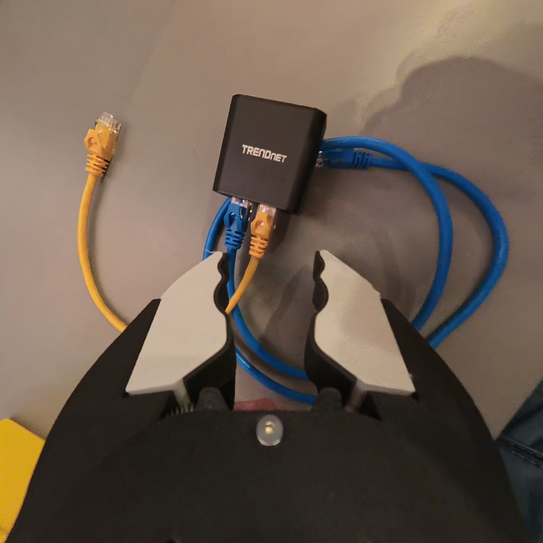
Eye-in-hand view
* **pixel [535, 53] observed depth:** 5.3 inches
* **measured depth of pixel [470, 417]:** 2.2 inches
* **est. distance pixel [539, 301] to pixel [470, 417]:** 6.0 inches
* **pixel [278, 304] camera range:** 6.3 inches
* **pixel [542, 192] camera distance:** 5.5 inches
